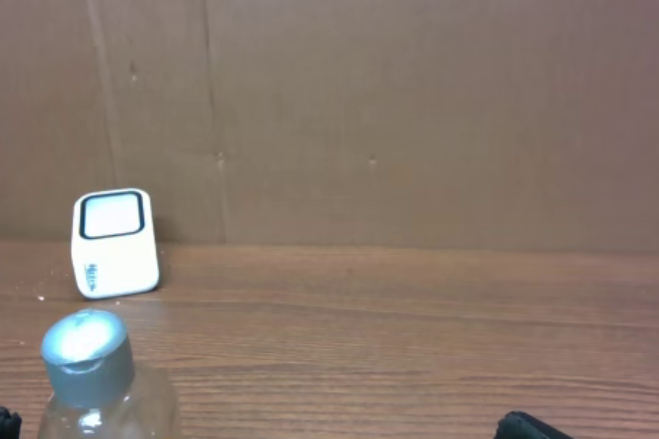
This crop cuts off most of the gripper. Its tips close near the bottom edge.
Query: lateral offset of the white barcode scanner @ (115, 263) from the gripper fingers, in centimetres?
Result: Roughly 16.8 centimetres left for the white barcode scanner @ (115, 263).
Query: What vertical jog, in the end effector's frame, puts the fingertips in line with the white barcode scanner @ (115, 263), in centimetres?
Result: The gripper's vertical error to the white barcode scanner @ (115, 263), expressed in its own frame, is 14.3 centimetres down.
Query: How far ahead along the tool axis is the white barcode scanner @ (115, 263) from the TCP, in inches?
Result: Approximately 15.4 inches.
